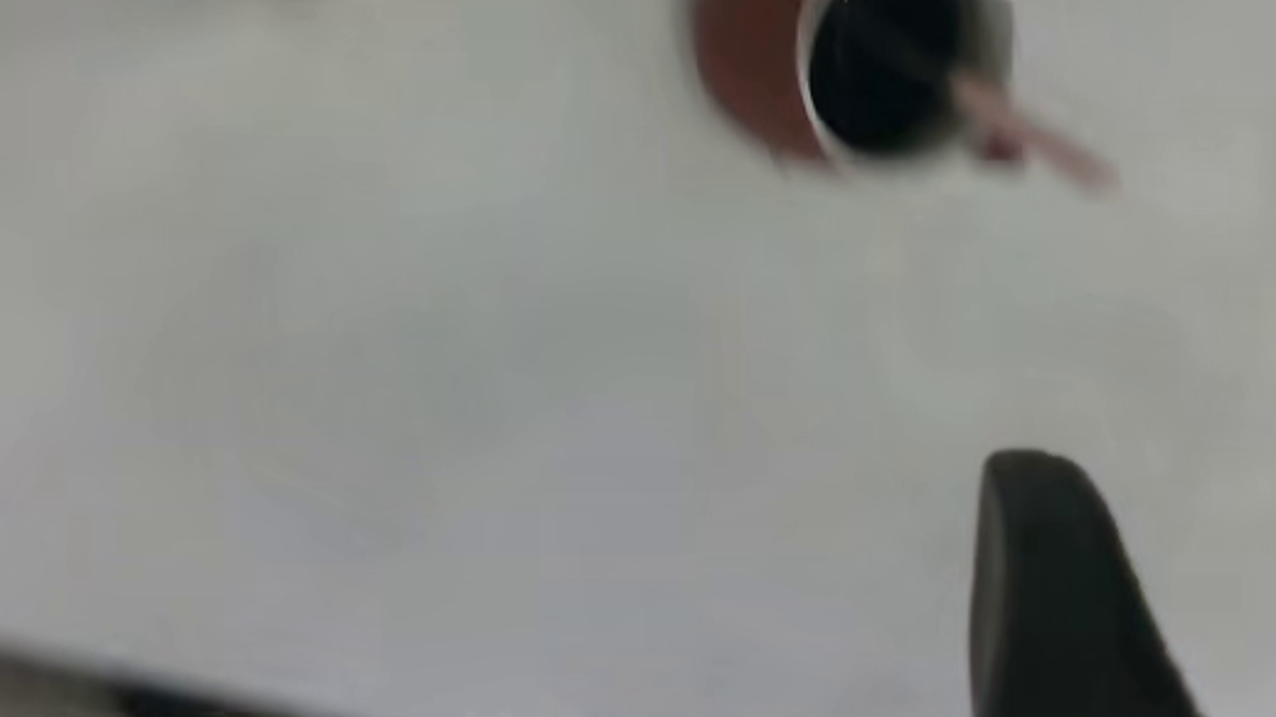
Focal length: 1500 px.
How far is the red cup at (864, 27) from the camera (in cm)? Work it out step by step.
True size: about 11.3 cm
Opposite edges: (693, 27), (1008, 27)
Size in pixels = 1008 - 693 = 315 px
Distance from the camera = focal length * true size / size in pixels = 1500 * 11.3 / 315 = 53.8 cm
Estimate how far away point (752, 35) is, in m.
0.512
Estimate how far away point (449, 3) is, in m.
0.524
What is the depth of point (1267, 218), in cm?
68.4
